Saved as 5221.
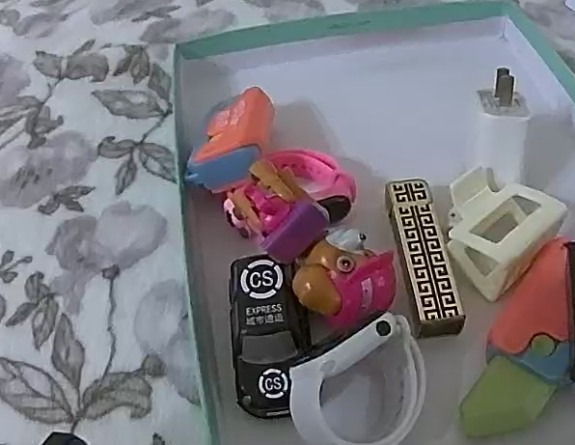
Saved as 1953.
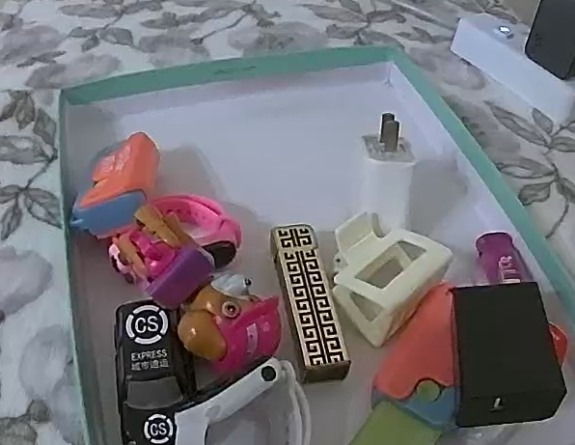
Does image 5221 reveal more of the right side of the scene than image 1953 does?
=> no
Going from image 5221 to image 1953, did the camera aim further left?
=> no
